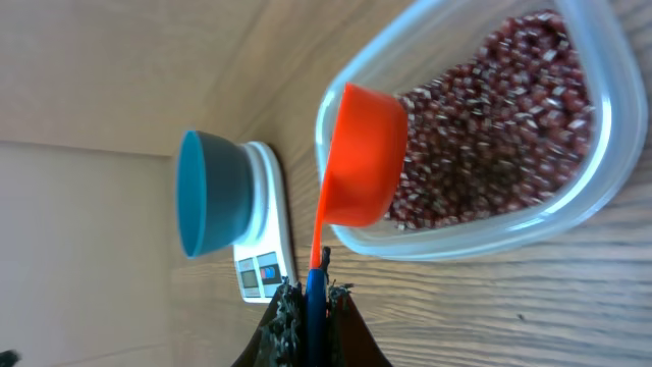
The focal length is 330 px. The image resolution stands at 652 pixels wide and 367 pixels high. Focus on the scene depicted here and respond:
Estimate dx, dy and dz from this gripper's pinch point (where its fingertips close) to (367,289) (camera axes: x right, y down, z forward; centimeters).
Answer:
(3.9, 6.0, 19.8)

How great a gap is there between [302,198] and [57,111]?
2.347 ft

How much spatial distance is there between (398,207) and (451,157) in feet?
0.147

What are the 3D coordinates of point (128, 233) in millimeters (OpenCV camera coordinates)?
(-629, 167, 1062)

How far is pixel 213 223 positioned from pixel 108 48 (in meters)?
0.434

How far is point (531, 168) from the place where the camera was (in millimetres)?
156

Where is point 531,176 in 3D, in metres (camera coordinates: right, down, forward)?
(0.098, -0.003, 0.154)

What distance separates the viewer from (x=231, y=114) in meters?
0.618

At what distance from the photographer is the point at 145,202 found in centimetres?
109.8

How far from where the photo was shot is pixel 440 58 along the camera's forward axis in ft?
0.611

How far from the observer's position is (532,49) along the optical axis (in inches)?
6.09

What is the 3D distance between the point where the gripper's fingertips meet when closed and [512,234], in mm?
79

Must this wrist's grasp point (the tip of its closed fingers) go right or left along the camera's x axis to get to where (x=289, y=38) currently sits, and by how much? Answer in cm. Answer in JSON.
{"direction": "left", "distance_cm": 4.4}

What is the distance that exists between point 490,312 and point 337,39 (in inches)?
11.06

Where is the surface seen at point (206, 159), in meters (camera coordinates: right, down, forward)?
(-0.131, -0.025, 0.369)

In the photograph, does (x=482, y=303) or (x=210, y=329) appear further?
(x=210, y=329)

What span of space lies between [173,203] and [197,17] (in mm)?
700

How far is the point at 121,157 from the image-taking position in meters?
1.059

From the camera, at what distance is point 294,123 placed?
16.24 inches

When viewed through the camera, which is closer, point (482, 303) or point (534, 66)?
point (534, 66)

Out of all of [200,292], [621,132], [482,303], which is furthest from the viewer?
[200,292]

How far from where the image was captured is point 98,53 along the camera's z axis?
23.20 inches

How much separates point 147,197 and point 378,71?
110.6cm

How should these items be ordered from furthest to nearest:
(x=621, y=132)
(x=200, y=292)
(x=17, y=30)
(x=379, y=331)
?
(x=200, y=292) > (x=17, y=30) > (x=379, y=331) > (x=621, y=132)

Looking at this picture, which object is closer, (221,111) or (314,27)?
(314,27)

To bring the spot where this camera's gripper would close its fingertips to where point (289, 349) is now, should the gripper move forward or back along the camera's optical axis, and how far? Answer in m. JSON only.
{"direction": "back", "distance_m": 0.035}

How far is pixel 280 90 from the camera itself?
449mm
